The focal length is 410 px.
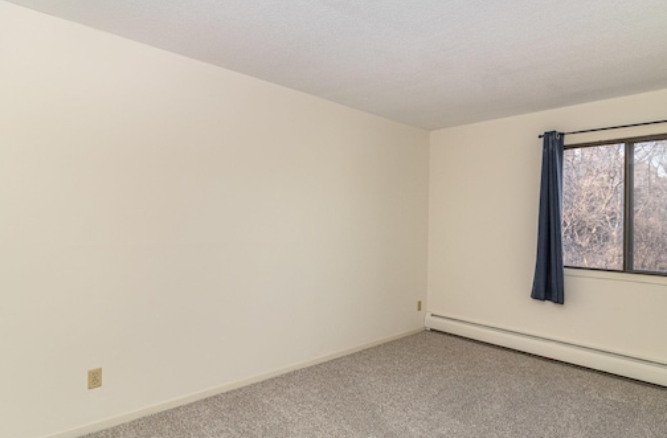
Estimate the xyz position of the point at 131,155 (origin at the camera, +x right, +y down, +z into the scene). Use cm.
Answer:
(-123, -39, 259)

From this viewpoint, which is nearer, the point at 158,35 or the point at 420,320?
the point at 158,35

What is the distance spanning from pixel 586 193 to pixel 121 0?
3778mm

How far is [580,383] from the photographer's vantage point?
10.3ft

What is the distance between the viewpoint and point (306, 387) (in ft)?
10.2

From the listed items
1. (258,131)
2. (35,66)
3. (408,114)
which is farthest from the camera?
(408,114)

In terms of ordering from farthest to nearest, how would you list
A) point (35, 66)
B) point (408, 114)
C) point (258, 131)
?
1. point (408, 114)
2. point (258, 131)
3. point (35, 66)

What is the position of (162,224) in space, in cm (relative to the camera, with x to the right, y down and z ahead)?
(-110, 3, 271)

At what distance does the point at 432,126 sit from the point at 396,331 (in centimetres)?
227

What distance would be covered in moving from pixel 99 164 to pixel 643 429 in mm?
3599

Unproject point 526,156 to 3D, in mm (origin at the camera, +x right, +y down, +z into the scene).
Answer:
(1872, -603, 3970)

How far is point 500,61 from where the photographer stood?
2.70 m

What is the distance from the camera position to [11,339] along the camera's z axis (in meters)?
2.20

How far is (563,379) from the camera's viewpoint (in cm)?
324

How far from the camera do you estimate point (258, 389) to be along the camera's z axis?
3.05 m

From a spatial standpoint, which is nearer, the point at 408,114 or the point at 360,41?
the point at 360,41

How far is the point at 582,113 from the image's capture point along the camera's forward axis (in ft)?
11.8

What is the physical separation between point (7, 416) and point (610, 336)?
4.20 m

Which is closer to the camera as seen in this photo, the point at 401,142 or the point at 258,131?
the point at 258,131

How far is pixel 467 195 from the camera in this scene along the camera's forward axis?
443cm

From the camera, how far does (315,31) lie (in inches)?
92.4

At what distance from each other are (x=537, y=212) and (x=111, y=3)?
11.9 feet

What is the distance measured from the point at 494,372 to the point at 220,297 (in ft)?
7.51
